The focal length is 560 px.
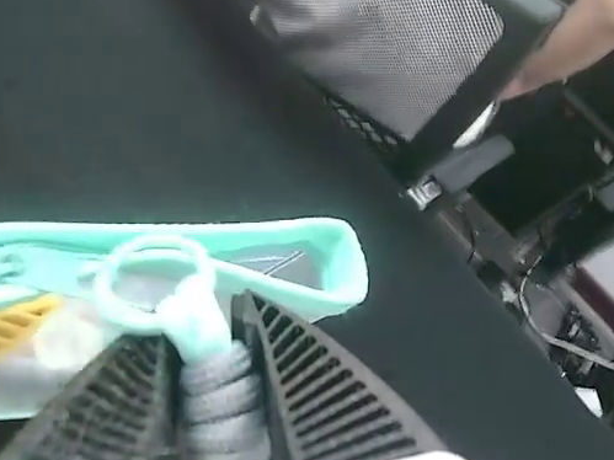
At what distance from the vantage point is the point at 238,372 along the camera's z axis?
112mm

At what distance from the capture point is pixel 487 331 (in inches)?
18.56

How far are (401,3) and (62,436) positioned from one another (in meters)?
0.595

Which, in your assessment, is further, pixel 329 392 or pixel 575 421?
pixel 575 421

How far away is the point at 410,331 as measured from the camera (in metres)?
0.436

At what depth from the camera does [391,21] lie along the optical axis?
2.014 ft

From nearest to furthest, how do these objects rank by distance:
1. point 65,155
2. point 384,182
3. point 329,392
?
point 329,392 → point 65,155 → point 384,182

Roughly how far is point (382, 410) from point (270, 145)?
407mm

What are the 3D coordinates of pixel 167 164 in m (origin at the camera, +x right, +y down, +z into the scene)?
(-0.108, -0.051, 0.427)

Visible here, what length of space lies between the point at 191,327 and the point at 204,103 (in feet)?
1.298

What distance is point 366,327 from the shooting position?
1.379ft

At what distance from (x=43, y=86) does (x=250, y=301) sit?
14.54 inches

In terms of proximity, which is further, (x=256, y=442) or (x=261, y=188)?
(x=261, y=188)

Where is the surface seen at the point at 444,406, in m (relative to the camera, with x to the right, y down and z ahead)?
(0.099, 0.127, 0.412)

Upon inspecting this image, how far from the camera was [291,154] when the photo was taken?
489 millimetres

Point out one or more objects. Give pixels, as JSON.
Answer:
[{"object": "mesh-backed chair", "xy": [389, 31]}, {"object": "pouch", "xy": [315, 252]}]

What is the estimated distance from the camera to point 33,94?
40.9 centimetres

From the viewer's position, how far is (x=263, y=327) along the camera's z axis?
0.115m
